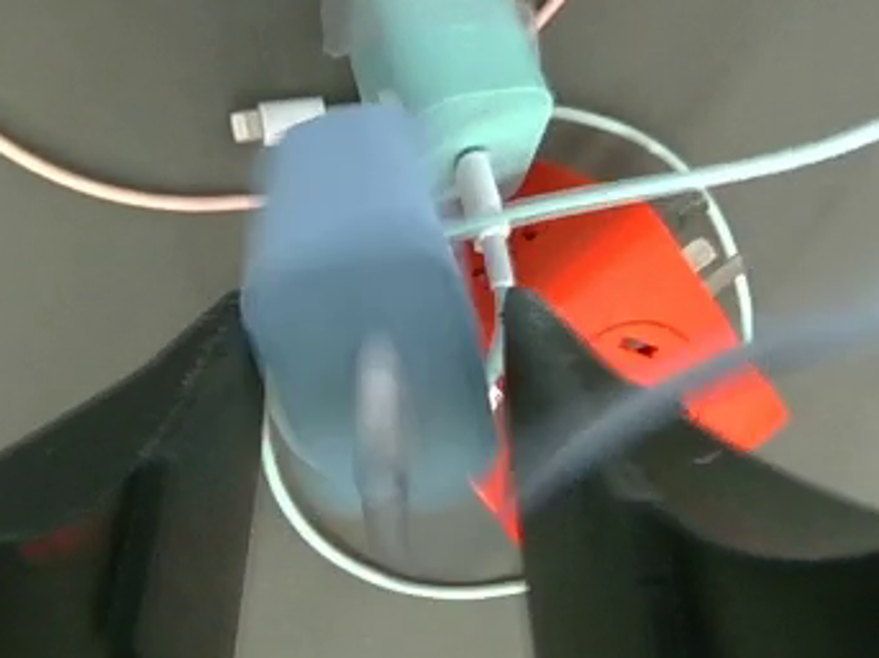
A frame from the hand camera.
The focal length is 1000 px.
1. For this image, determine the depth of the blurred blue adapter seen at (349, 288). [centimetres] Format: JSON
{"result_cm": 12.0}
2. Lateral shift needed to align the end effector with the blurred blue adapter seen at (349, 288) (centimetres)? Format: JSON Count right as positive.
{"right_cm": -0.4}
